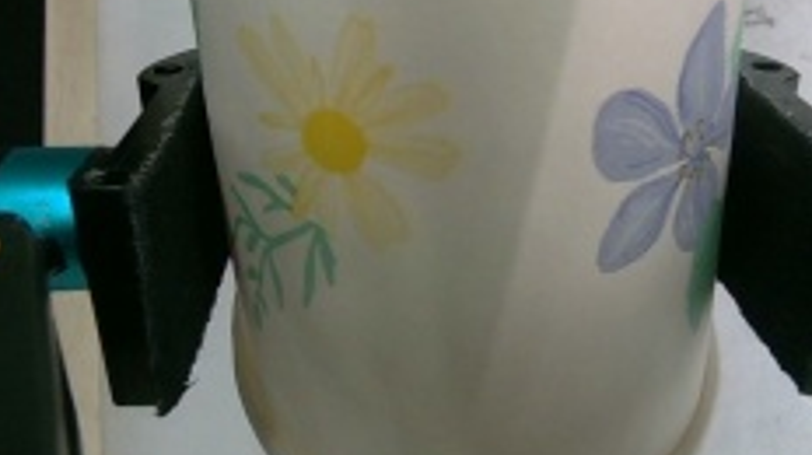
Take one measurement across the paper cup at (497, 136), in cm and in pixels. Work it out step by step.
Real size ≈ 5.5 cm
Edge pixels: (215, 136), (726, 136)
Size in pixels = 726 - 215 = 511 px
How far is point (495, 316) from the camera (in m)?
0.08
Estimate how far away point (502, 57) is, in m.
0.07
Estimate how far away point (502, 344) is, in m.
0.08
